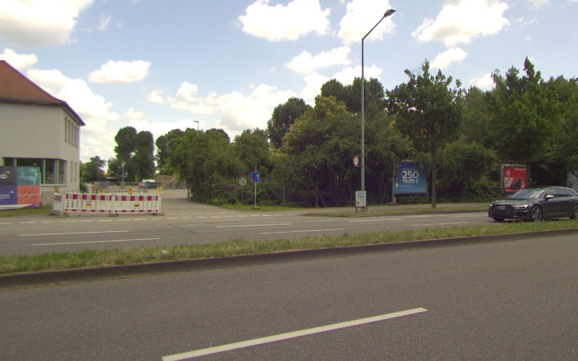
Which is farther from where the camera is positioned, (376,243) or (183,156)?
(183,156)

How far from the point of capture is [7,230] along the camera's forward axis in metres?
13.0

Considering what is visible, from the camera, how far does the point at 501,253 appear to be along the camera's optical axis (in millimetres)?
7789

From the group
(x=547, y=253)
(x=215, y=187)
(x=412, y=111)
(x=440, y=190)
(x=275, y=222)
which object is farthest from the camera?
(x=440, y=190)

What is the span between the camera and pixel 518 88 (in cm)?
3093

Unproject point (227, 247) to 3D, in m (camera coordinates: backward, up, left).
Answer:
(-7.03, -1.07, 1.02)

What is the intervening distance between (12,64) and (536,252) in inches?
1804

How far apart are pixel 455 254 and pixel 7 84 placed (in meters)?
40.8

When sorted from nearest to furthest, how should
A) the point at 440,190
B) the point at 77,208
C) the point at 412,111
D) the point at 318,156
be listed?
the point at 77,208
the point at 412,111
the point at 318,156
the point at 440,190

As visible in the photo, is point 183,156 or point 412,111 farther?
point 183,156

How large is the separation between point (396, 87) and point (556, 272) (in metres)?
19.9

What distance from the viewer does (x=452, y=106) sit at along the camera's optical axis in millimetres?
23917

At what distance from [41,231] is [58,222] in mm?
3156

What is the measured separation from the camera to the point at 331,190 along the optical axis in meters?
33.2

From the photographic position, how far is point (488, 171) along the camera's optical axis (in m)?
44.9

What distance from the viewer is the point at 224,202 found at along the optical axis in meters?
29.8

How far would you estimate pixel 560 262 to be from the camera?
7036mm

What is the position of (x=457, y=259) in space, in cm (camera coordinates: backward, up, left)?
(-714, -134, -297)

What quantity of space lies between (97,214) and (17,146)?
21.3 metres

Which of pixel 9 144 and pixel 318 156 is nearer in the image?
pixel 318 156

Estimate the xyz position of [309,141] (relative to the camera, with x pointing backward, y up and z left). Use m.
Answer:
(-33.28, 2.96, -1.70)

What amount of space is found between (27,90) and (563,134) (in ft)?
153

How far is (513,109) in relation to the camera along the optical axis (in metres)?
29.1
